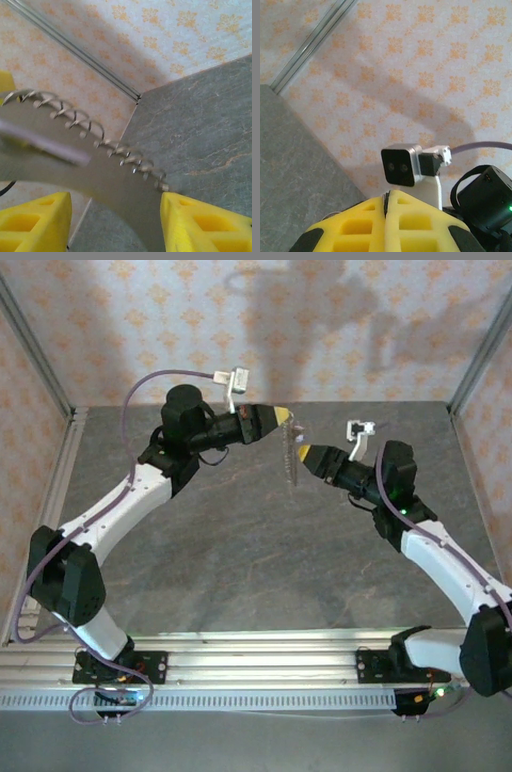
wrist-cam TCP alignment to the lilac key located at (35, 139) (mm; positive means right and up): -39, 24
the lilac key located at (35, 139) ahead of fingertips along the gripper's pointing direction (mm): 16
